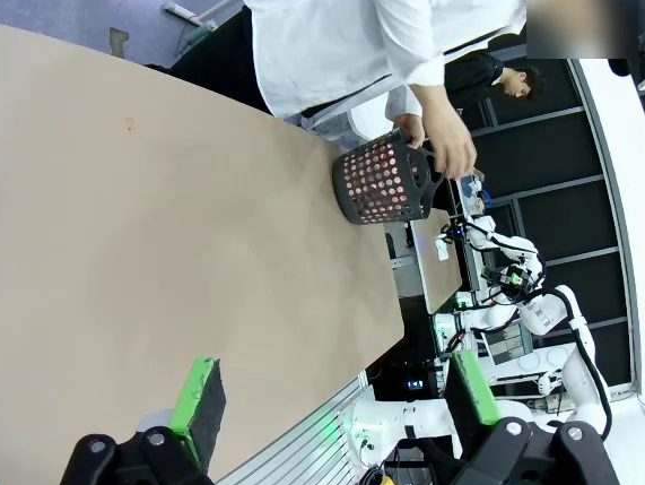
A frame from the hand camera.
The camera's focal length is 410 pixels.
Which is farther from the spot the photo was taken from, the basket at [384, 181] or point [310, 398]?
the basket at [384, 181]
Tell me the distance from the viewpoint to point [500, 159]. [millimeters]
4312 millimeters
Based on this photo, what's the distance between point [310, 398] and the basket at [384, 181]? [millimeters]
514 millimeters
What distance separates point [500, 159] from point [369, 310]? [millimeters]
3927 millimeters
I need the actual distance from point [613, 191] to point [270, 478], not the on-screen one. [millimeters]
4587 millimeters
